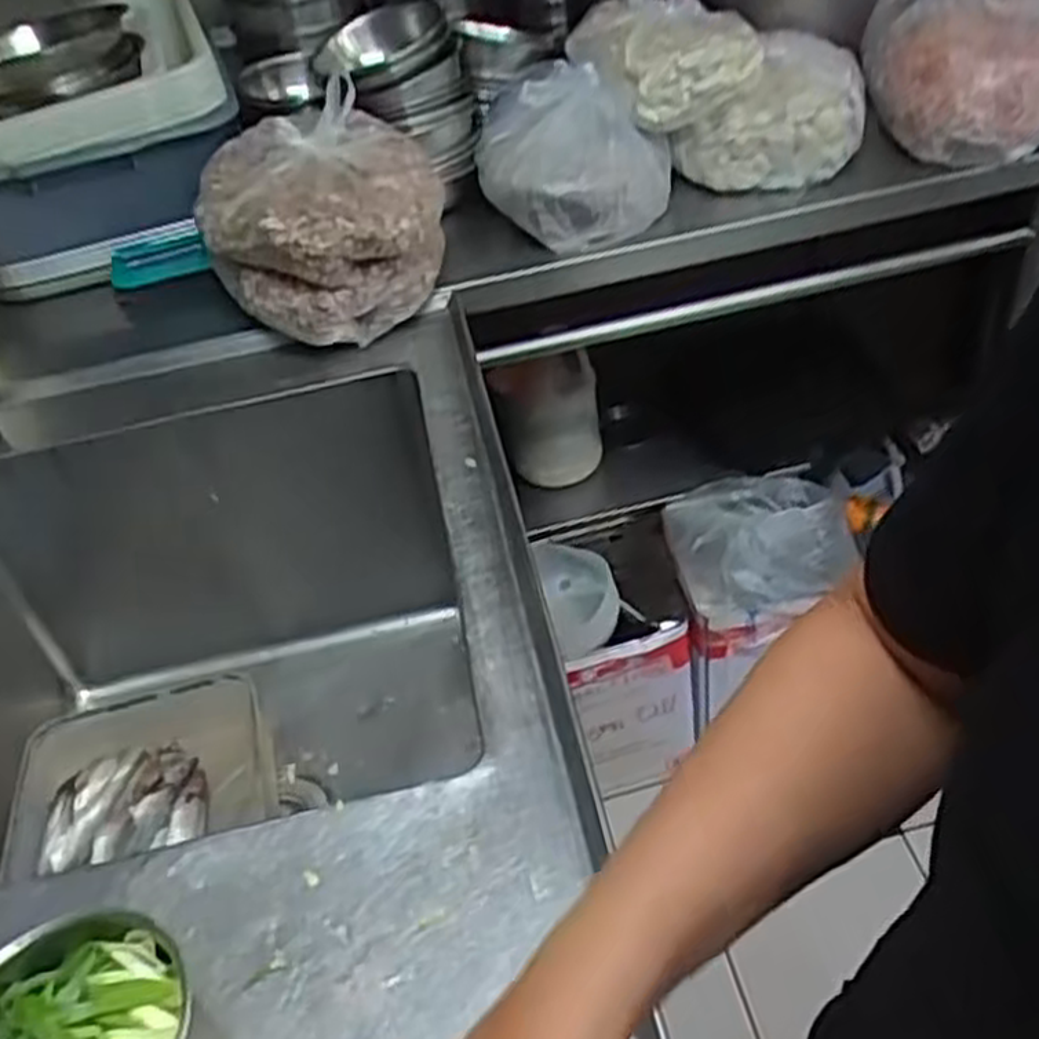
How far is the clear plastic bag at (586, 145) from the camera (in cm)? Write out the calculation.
Opposite edges: (503, 90), (644, 232)
Physical span ≈ 22.9 cm
Span in pixels = √((644 − 503)² + (232 − 90)²) = 200 px
Focal length ≈ 1010 px
Distance = focal length × physical span / span in pixels = 1010 × 22.9 / 200 = 115.6 cm
